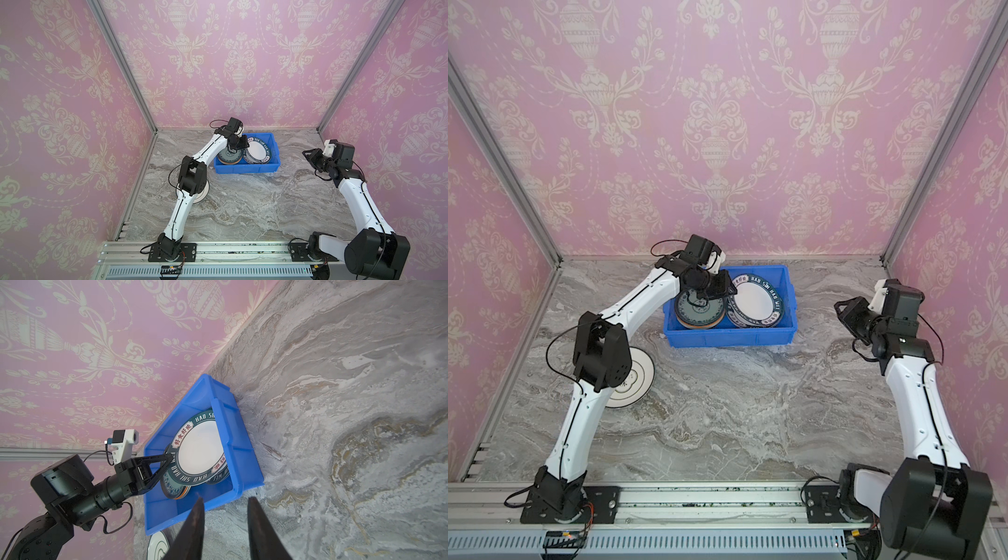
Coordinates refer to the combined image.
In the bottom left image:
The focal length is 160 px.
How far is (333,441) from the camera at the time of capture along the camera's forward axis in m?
0.239

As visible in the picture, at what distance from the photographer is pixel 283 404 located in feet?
1.009

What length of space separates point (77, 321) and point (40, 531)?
1.270ft

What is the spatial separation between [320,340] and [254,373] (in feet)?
0.462

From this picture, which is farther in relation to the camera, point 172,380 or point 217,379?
point 172,380

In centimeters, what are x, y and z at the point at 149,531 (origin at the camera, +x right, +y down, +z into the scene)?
(-19.6, 27.7, 40.5)

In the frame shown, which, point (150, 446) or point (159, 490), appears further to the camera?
point (150, 446)

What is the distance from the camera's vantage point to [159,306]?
0.364 metres

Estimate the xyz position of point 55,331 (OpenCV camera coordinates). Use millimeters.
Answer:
(-380, -179, 353)

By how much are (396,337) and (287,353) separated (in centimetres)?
15.3

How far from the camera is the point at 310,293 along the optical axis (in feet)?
1.004

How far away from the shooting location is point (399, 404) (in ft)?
0.646

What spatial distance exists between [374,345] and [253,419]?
0.727 feet

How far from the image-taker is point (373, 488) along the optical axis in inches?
7.90

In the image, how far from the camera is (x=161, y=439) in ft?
1.649

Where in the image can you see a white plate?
(157, 546)

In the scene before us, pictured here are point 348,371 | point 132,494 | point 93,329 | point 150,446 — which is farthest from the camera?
point 150,446

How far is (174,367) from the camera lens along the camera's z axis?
1.687 ft
